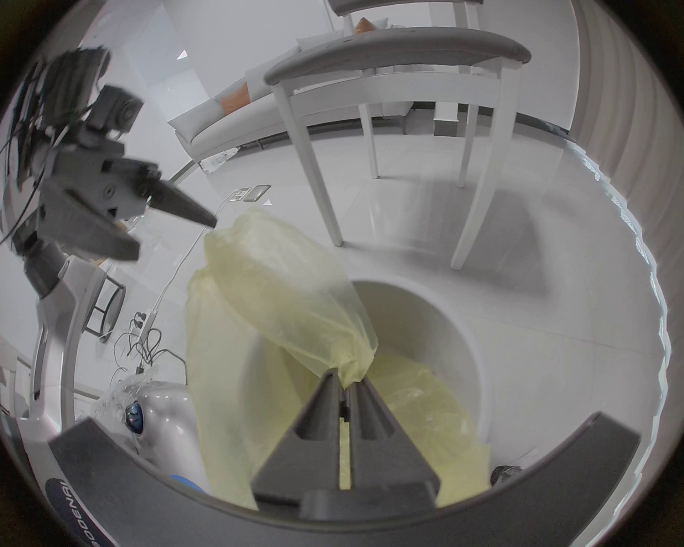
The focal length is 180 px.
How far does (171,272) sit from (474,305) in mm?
1232

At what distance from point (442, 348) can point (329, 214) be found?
0.39 m

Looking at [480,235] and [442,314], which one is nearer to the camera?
[442,314]

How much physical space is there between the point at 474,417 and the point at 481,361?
4.7cm

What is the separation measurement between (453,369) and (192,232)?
1270 mm

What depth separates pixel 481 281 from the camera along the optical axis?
378 millimetres

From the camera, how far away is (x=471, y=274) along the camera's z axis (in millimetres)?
393

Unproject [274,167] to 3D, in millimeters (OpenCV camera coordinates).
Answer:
(-433, -688, 1049)

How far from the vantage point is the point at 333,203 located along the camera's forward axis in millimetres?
665

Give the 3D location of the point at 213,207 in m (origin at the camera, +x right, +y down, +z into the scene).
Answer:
(-0.821, -0.431, 0.997)

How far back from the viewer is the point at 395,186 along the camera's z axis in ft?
2.10

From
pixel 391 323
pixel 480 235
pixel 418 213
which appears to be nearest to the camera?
pixel 391 323

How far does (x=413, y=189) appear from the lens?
0.60 meters

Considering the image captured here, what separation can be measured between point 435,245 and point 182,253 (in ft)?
3.77

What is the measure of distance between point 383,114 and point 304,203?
29.09 inches

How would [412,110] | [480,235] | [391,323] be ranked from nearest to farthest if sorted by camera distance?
1. [391,323]
2. [480,235]
3. [412,110]

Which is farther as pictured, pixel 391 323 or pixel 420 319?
pixel 391 323

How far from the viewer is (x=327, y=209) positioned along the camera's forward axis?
0.44 m

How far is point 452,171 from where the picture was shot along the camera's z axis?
0.62m

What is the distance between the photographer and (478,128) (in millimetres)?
839

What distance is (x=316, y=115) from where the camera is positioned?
0.97 metres

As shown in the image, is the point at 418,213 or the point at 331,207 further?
the point at 418,213

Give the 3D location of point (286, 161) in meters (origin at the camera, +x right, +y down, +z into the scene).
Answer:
(-0.353, -0.718, 1.043)
